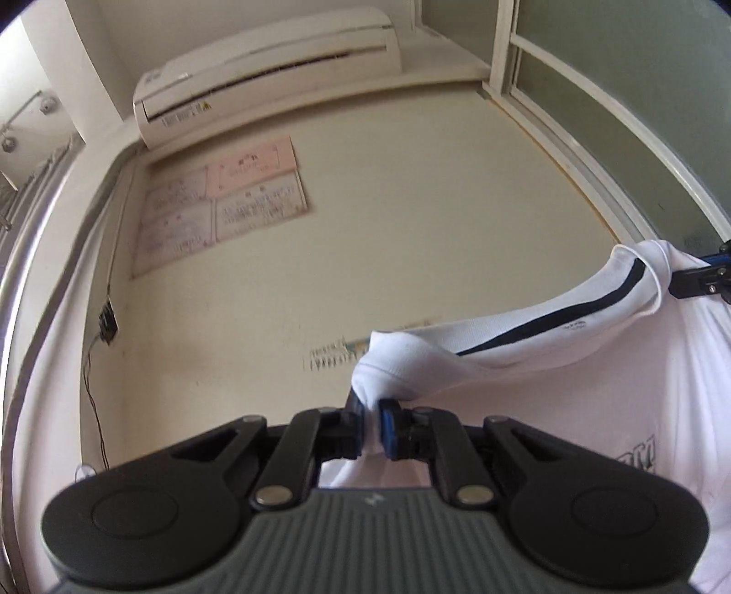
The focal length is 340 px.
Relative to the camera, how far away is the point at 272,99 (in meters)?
1.105

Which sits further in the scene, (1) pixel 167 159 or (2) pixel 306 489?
(1) pixel 167 159

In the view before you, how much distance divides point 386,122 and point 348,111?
0.181 metres

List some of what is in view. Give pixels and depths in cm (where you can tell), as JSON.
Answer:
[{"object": "air conditioner", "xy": [270, 60], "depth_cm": 99.1}, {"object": "white t-shirt", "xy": [571, 389]}, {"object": "cream wall", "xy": [411, 229], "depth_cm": 84.2}]

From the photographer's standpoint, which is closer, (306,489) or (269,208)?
(306,489)

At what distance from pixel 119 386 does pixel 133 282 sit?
1.120 ft

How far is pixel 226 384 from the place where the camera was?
25.87 inches

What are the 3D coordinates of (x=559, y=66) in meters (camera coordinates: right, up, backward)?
(0.613, 0.818, -0.774)

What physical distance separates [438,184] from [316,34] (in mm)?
821

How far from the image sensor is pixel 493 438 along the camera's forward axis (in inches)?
3.29

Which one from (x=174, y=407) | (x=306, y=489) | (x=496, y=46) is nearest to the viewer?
(x=306, y=489)

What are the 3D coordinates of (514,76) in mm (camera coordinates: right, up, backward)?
(580, 981, -1065)

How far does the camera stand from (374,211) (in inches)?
34.56

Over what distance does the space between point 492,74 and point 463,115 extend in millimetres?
308

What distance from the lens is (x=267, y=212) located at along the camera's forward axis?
0.903 meters

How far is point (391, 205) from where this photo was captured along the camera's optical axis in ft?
2.901

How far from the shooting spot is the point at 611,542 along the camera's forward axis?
3.8 centimetres

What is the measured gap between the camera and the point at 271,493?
0.059 m
